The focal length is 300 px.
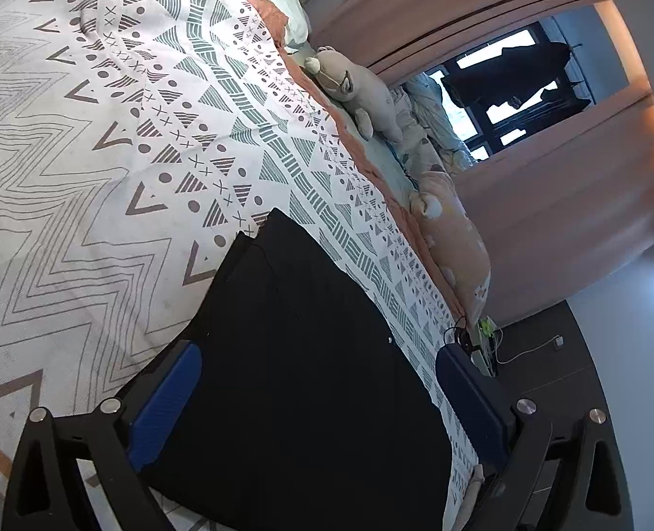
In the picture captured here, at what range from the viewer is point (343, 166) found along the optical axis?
2.316 ft

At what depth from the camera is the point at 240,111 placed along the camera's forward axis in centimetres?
43.9

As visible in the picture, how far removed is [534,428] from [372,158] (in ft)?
3.540

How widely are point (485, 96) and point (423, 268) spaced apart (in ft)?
4.788

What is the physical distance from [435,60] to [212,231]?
4.794 feet

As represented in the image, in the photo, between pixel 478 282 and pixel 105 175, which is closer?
pixel 105 175

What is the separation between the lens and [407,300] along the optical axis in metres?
0.692

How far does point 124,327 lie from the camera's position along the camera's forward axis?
0.169 metres

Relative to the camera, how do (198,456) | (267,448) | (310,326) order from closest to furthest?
(198,456), (267,448), (310,326)

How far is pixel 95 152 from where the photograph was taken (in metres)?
0.185

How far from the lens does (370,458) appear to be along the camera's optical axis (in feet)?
1.013

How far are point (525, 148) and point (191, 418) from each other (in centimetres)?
176.2

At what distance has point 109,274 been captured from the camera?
0.171m

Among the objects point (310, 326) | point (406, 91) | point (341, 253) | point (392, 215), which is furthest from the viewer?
point (406, 91)

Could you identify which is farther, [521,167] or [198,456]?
[521,167]

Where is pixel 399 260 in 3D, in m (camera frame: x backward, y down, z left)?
(-0.751, -0.013, -0.186)

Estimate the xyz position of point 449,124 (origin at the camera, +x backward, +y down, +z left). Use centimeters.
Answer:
(-151.9, -83.1, -73.7)

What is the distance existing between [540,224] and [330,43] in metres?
1.584

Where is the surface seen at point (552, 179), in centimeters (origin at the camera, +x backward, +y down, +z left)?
(-129.5, -48.8, -130.3)

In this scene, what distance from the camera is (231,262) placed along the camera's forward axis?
10.72 inches

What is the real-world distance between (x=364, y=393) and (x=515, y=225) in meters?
1.635

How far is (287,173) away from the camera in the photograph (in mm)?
475

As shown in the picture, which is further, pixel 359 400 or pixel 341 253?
pixel 341 253
